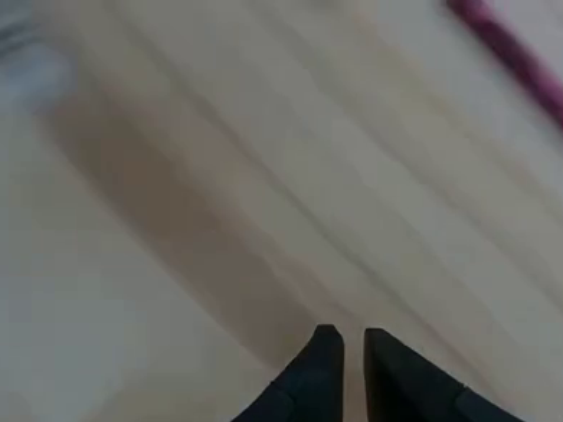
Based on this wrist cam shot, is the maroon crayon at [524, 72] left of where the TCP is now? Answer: no
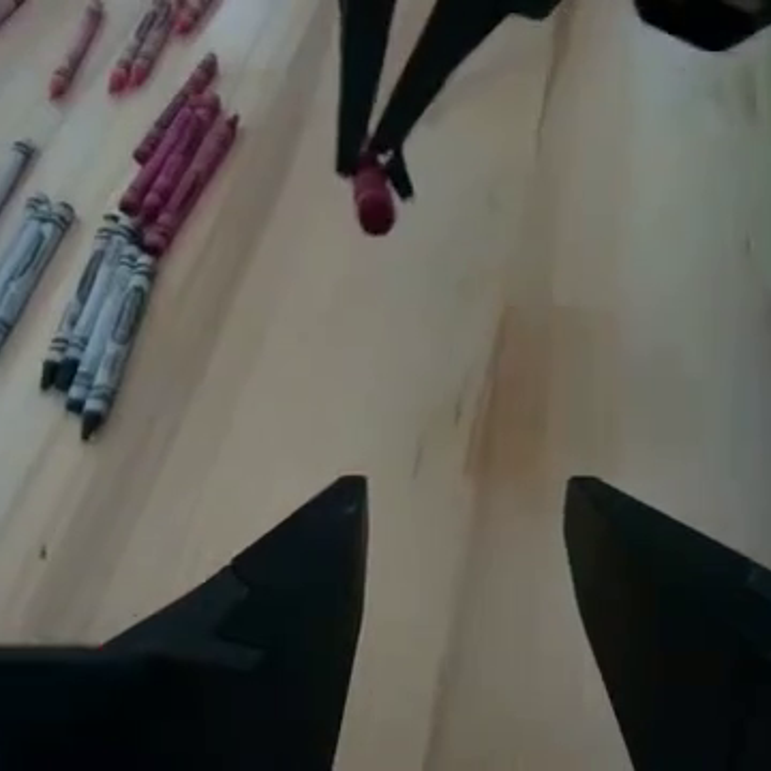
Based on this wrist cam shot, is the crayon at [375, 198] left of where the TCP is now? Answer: yes
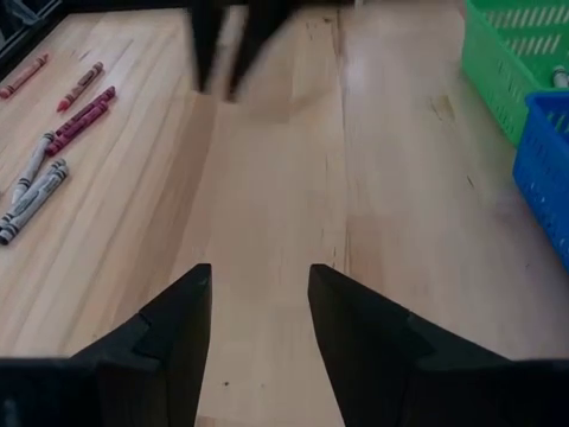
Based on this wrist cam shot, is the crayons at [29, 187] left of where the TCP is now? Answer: yes
